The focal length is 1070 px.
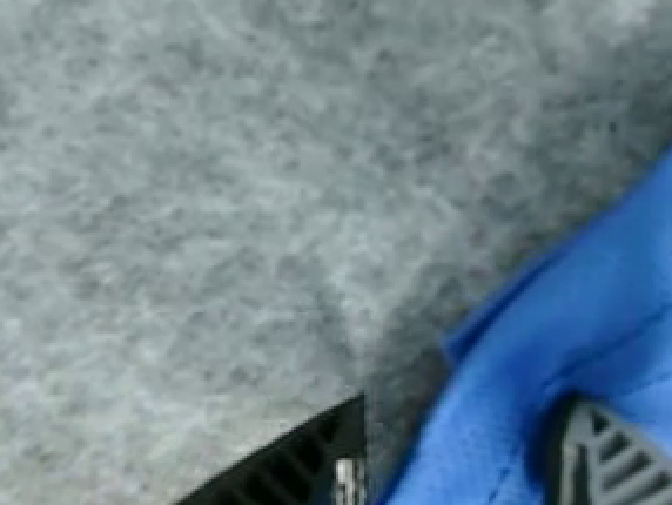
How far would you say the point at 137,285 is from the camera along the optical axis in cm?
12.7

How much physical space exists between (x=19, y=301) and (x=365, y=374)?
1.64 inches

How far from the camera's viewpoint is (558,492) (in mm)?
116

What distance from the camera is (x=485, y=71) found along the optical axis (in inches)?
4.63

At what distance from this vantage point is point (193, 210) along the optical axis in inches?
4.88

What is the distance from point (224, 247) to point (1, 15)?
0.114 feet

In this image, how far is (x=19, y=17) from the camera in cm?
11.8

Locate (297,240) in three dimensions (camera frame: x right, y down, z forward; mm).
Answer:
(-4, -1, 125)

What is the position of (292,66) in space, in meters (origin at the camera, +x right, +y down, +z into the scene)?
(-0.005, -0.020, 0.118)

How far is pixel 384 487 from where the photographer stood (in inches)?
5.23

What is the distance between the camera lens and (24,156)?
0.12 m

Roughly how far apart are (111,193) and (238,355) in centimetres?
2.4

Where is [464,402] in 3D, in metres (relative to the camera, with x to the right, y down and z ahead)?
(0.015, 0.018, 0.124)

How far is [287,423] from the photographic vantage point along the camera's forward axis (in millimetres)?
131

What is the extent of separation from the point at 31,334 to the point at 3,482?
0.02 m

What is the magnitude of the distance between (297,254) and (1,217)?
1.34 inches

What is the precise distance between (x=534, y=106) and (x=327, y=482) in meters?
0.05

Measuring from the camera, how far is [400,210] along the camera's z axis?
123 mm
